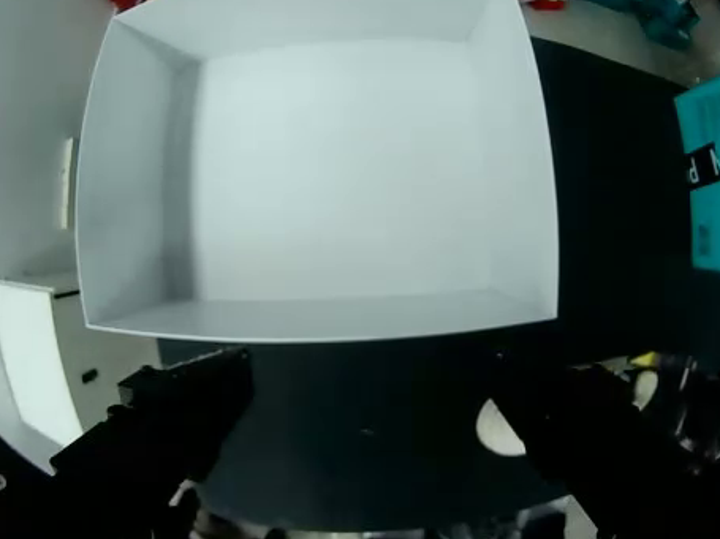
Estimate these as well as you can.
- What's the as-the-crow-flies distance from pixel x=326, y=429 to pixel x=157, y=309?
(A) 1.06 m
(B) 2.24 m
(C) 0.23 m
(D) 0.50 m
- (C) 0.23 m
- Please report the distance between the lens and pixel x=136, y=302.
(A) 0.15 m
(B) 0.59 m
(C) 0.30 m
- (C) 0.30 m
- Need to know if pixel x=326, y=429 is further from the camera than pixel x=157, y=309.
(A) Yes
(B) No
- (A) Yes
- Work out how far pixel x=265, y=68 is from the camera's viewpoint.
(A) 0.22 m
(B) 0.32 m
- (B) 0.32 m
- what is distance of pixel x=431, y=196 to the camera
(A) 0.34 m
(B) 0.76 m
(C) 0.22 m
(D) 0.50 m
- (A) 0.34 m
